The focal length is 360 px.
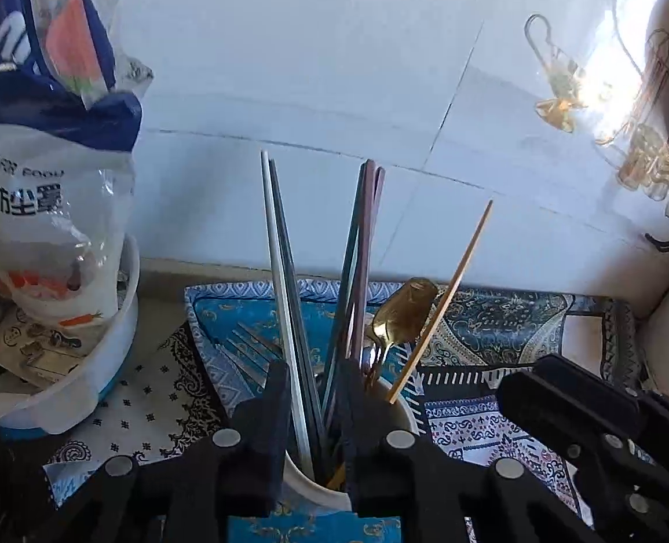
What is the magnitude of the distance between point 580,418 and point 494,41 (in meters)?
0.237

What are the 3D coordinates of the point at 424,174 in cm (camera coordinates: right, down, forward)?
(7.3, -7.8, 27.3)

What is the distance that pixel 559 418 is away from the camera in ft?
0.338

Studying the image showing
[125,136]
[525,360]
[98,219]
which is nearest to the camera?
[125,136]

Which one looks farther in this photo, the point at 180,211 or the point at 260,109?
the point at 180,211

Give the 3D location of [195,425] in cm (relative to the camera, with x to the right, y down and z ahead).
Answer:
(-10.6, 11.8, 23.9)

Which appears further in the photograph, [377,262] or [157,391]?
[377,262]

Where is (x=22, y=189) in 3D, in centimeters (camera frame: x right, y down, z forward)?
(-14.5, -4.0, 11.5)

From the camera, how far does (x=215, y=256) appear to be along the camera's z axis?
12.19 inches

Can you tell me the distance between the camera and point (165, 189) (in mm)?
255

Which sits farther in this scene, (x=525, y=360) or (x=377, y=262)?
(x=525, y=360)

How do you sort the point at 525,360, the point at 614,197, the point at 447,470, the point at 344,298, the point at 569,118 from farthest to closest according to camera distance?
the point at 525,360
the point at 614,197
the point at 569,118
the point at 344,298
the point at 447,470

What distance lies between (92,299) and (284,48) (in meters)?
0.193

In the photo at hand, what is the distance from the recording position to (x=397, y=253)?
330 mm

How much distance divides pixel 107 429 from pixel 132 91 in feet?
0.702

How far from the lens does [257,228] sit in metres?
0.295

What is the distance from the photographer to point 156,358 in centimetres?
26.7

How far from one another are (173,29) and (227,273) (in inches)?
8.46

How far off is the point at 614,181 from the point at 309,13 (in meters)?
0.336

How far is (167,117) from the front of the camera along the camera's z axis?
216 mm

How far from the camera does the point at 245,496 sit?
6.2cm

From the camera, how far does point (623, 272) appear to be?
396 millimetres

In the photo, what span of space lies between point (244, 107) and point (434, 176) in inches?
6.14
